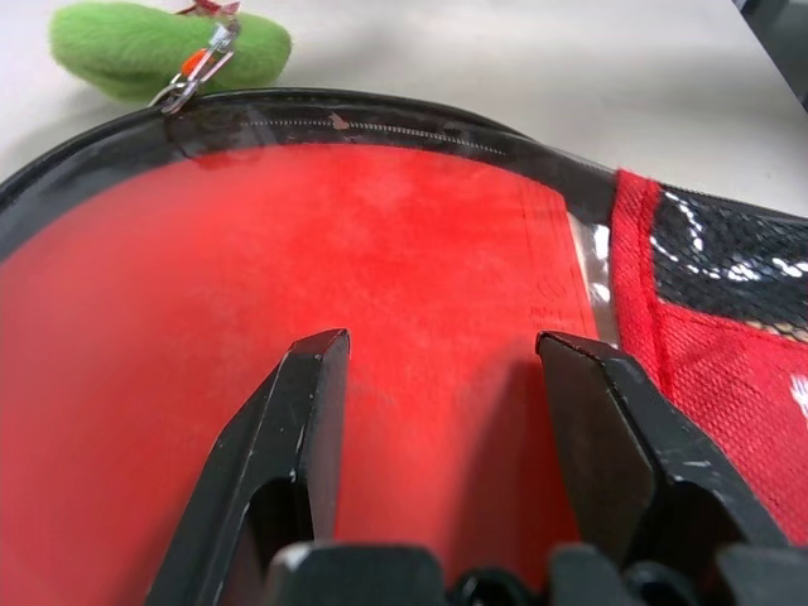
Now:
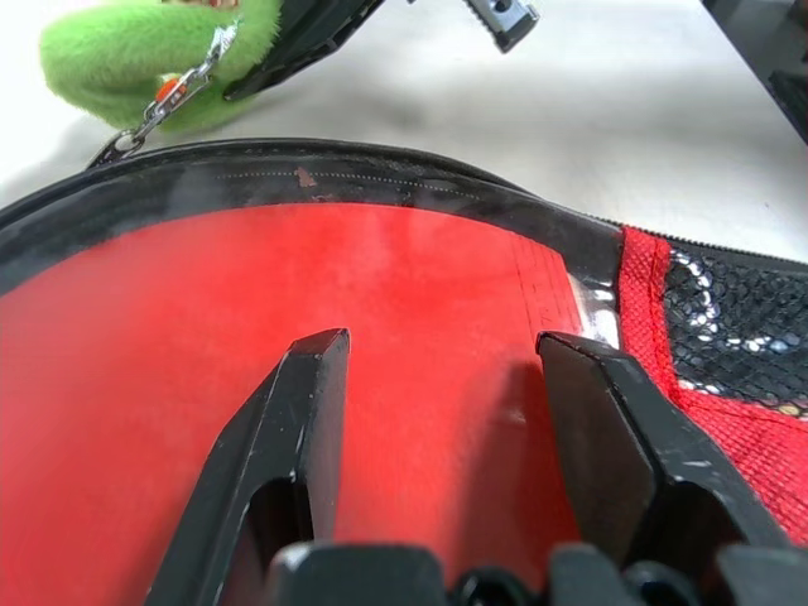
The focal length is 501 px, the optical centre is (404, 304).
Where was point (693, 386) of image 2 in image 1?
[670, 301]
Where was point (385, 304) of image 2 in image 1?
[402, 230]
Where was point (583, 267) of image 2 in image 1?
[581, 204]
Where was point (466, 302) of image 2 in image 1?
[474, 232]
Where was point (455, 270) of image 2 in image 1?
[466, 207]
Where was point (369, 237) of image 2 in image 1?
[391, 177]
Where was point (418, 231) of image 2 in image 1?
[436, 174]
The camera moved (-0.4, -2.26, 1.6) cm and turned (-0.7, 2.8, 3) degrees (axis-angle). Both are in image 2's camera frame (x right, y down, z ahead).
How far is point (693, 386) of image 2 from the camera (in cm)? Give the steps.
In image 1: (670, 301)
Lens distortion: small
Corrected for the turn = (670, 301) rotated by (0.7, -2.8, -3) degrees = (639, 282)
Disparity in y = 282 - 386 = -104 px
Pixels from centre = 282 - 304 = -22 px
Depth = (focal length * move down - pixels from centre * move ahead) / disparity = (501 * (-2.26) - (-22) * 1.6) / (-104) = (-1132.26 - (-35.2)) / (-104) = -1097.06 / (-104) = 10.5 cm
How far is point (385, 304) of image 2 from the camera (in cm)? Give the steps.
In image 1: (402, 230)
Lens distortion: small
Corrected for the turn = (402, 230) rotated by (0.7, -2.8, -3) degrees = (373, 224)
Disparity in y = 224 - 304 = -80 px
Pixels from centre = 224 - 304 = -80 px
Depth = (focal length * move down - pixels from centre * move ahead) / disparity = (501 * (-2.26) - (-80) * 1.6) / (-80) = (-1132.26 - (-128)) / (-80) = -1004.26 / (-80) = 12.6 cm
